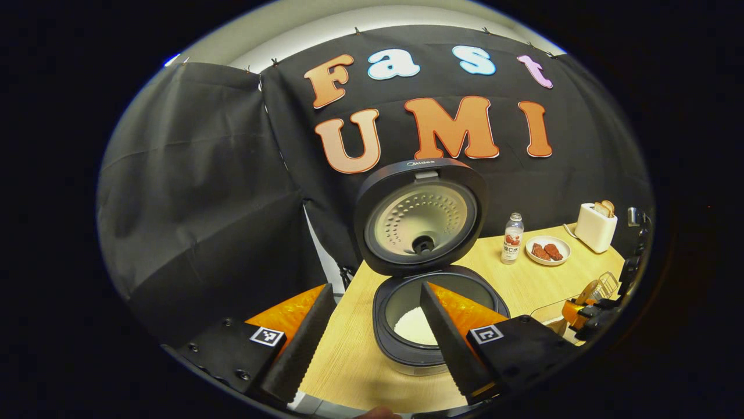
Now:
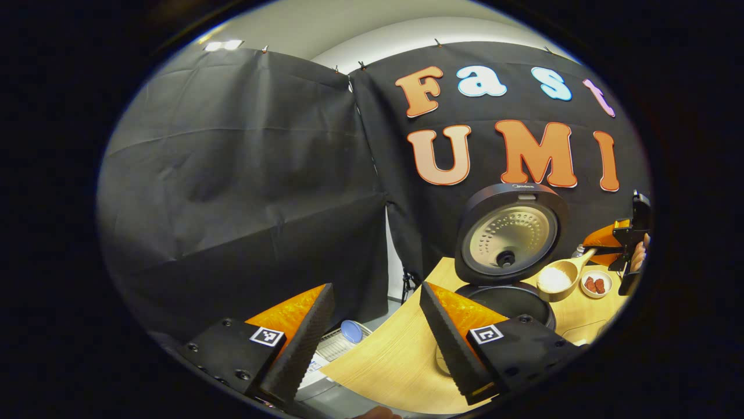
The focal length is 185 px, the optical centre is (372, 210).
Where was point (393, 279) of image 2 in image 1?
[330, 276]
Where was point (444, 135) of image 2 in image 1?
[352, 121]
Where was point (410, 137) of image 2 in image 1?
[318, 129]
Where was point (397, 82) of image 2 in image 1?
[306, 75]
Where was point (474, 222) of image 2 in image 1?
[371, 210]
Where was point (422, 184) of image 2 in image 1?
[336, 175]
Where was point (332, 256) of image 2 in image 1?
[257, 267]
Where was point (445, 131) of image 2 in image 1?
[352, 118]
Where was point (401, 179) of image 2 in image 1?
[315, 173]
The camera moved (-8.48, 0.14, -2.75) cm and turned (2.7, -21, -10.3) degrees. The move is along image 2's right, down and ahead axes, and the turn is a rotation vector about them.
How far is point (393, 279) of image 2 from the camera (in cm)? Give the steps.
Match in image 1: (330, 276)
Lens distortion: too large to triangulate
Depth by eye ≈ 130.4 cm
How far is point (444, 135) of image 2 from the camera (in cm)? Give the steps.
Match in image 1: (352, 121)
Lens distortion: too large to triangulate
Depth by eye ≈ 77.7 cm
